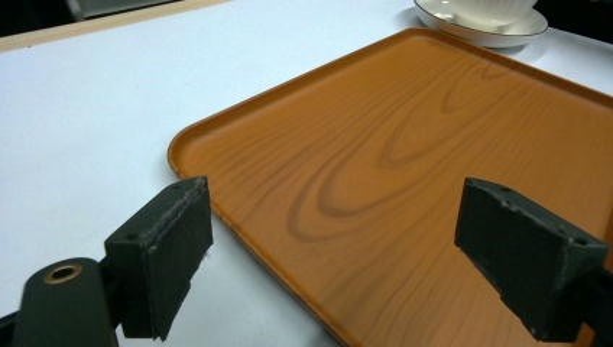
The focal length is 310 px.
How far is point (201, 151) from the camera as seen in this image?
23.8 centimetres

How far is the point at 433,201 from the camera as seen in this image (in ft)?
0.724

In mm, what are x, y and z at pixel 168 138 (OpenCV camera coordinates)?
(-110, -28, 249)

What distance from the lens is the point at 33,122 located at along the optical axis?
0.250 metres

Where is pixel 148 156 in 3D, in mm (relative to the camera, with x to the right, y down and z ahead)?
(-118, -13, 233)

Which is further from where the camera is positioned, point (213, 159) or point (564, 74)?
point (564, 74)

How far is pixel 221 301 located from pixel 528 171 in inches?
9.76

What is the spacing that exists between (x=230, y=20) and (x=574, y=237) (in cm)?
43.9

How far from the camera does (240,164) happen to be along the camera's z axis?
0.231 m

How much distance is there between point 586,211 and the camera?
0.224 m

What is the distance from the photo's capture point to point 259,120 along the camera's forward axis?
26.8cm

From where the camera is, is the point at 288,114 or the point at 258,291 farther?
the point at 288,114

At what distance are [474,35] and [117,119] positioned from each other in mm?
406

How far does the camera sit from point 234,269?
177 millimetres

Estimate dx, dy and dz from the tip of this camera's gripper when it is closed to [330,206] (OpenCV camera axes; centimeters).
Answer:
(0.6, 1.4, 9.8)

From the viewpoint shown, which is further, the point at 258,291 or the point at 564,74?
the point at 564,74

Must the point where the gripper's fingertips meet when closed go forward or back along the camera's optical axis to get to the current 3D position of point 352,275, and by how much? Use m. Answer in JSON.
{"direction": "forward", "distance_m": 0.065}

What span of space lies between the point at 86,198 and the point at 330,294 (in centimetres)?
16.8

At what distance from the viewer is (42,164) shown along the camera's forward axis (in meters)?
0.220

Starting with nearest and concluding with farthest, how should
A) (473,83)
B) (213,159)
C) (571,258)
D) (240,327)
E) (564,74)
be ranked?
(571,258)
(240,327)
(213,159)
(473,83)
(564,74)

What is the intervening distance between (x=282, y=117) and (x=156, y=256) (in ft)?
0.713

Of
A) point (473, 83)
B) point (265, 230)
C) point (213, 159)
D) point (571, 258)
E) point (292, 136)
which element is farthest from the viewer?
point (473, 83)

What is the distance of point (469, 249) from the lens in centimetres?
9.3

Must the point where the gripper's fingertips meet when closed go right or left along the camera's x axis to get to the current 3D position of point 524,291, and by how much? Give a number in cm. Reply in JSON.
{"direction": "right", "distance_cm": 4.2}

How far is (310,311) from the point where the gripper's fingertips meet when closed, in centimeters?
7.7

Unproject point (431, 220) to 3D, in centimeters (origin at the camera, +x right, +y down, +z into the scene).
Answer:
(8.3, 3.1, 20.9)

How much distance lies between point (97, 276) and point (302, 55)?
341mm
